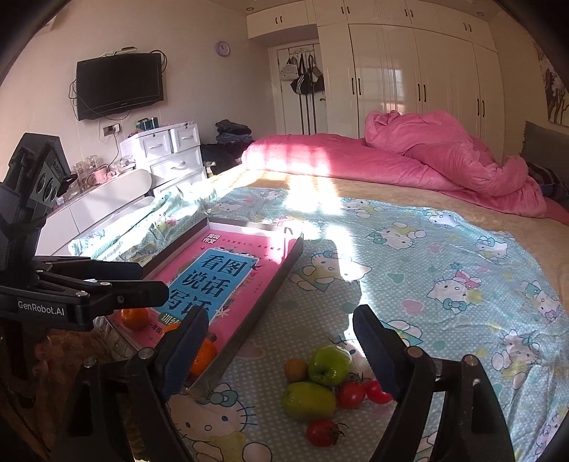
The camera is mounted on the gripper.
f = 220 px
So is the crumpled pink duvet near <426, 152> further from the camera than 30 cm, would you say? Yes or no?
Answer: Yes.
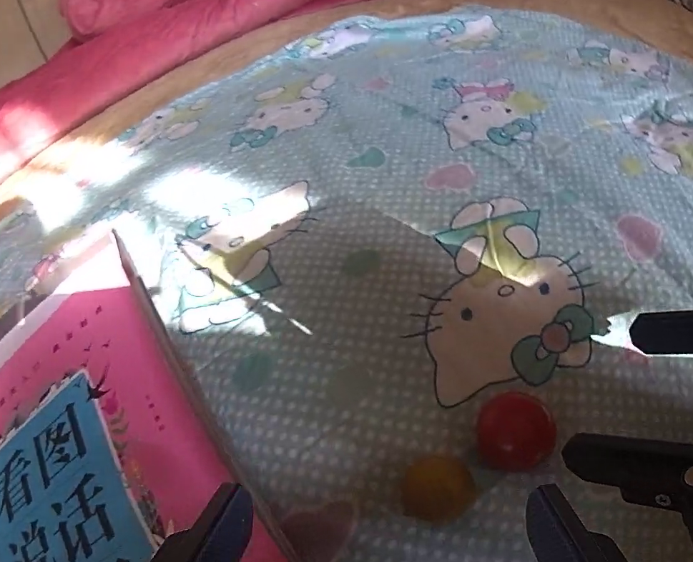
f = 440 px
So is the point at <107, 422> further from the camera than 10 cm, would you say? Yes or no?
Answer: Yes.
